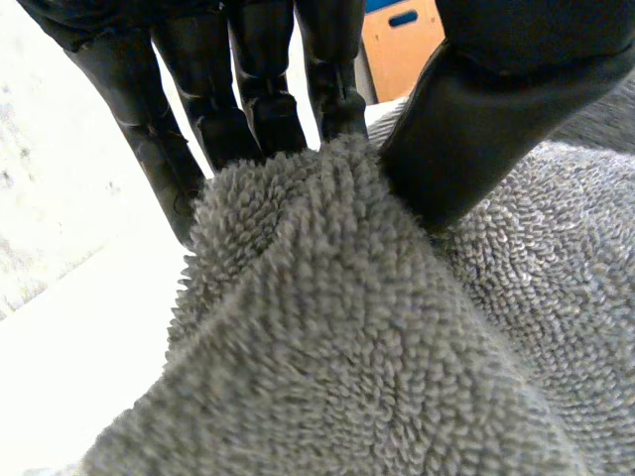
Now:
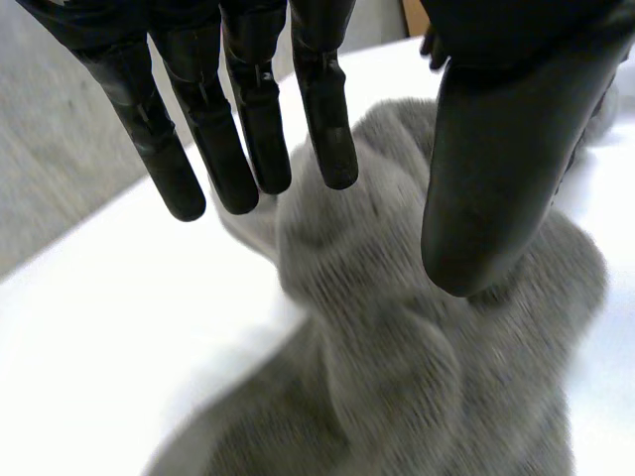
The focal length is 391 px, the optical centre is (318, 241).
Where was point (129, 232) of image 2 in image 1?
[72, 334]
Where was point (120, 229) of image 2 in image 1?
[61, 329]
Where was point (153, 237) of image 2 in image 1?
[102, 343]
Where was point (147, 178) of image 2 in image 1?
[100, 257]
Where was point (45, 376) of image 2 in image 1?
out of view
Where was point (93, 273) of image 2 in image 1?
[17, 398]
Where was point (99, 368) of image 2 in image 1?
out of view
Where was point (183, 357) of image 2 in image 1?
out of view
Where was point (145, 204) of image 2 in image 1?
[95, 294]
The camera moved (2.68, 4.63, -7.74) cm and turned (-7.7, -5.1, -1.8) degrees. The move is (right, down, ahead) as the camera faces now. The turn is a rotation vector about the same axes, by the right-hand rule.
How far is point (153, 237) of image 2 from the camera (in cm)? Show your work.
Same point in image 1: (102, 343)
Lens distortion: small
With the camera's turn undone = (102, 343) rotated by (7.7, 5.1, 1.8) degrees = (148, 280)
Disparity in y = 280 - 237 = 43 px
Pixels from centre = 280 - 241 = 39 px
Depth = (focal length × move down - pixels from centre × move ahead) / disparity = (391 × 4.63 - 39 × (-7.74)) / 43 = (1810.33 - (-301.86)) / 43 = 2112.19 / 43 = 49.1 cm
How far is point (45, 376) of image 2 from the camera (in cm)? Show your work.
Same point in image 1: out of view, so can't triangulate
Depth ≈ 34.7 cm
